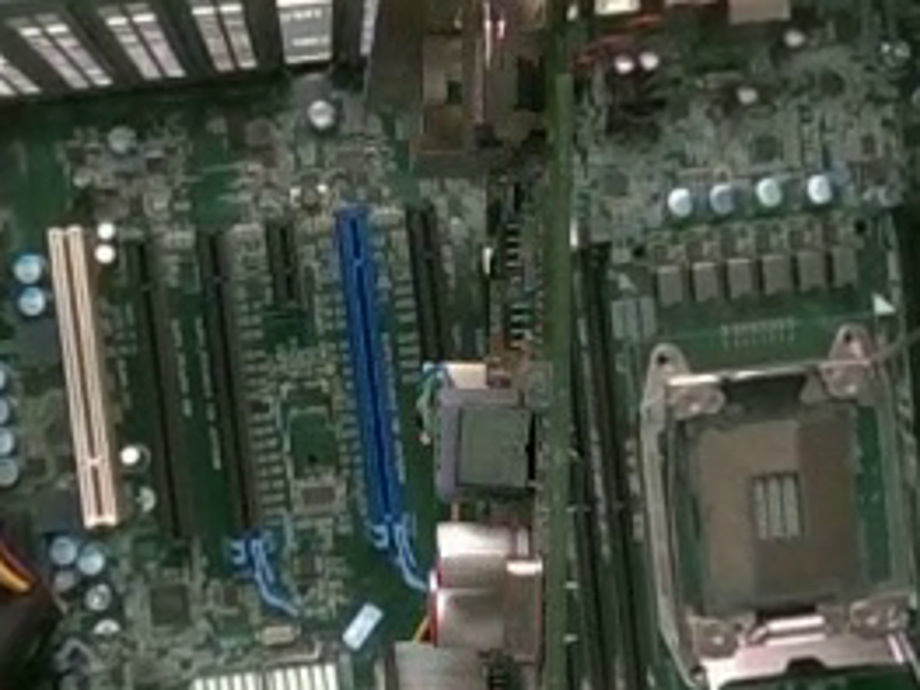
Turning the camera which way, right or left, would succeed in moving the CPU socket toward the centre of the frame? Right
Left or right: which direction should I push the CPU socket to close its gap with the photo's centre line? Left
Should a rope on the large green motherboard at [806, 183] be pulled leftwards to centre it in the frame? Yes
